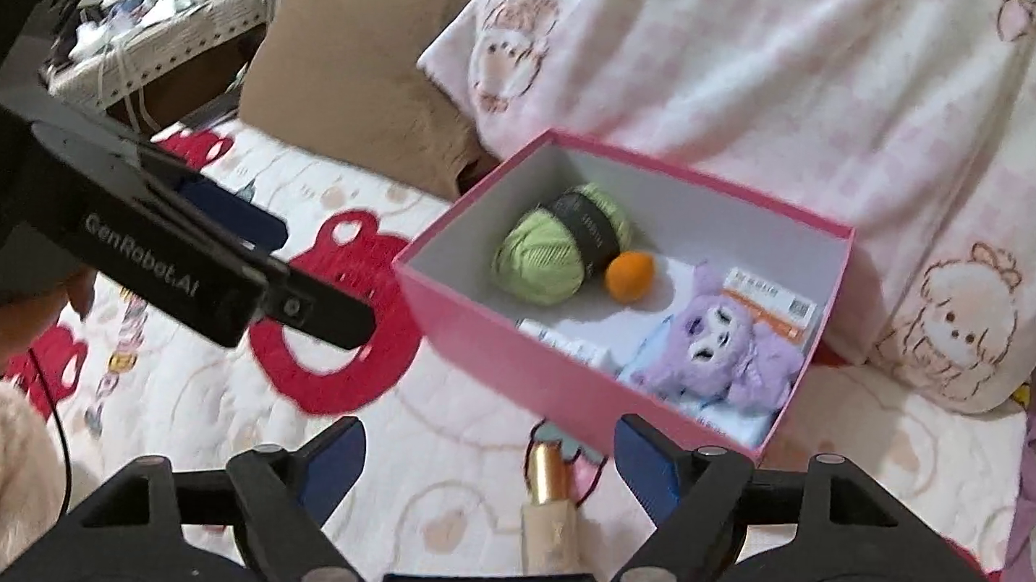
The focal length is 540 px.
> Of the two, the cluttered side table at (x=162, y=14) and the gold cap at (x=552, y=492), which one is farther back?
The cluttered side table.
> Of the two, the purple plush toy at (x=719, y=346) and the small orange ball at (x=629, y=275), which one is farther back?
The small orange ball.
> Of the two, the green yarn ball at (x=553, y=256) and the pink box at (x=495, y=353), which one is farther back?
The green yarn ball.
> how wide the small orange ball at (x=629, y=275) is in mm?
44 mm.
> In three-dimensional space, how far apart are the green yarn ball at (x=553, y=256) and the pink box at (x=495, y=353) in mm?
103 mm.
